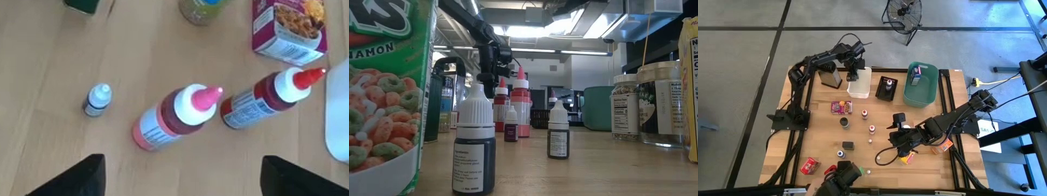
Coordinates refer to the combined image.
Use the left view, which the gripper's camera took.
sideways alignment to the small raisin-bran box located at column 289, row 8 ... right 13.9 cm
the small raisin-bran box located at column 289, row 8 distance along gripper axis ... 31.2 cm
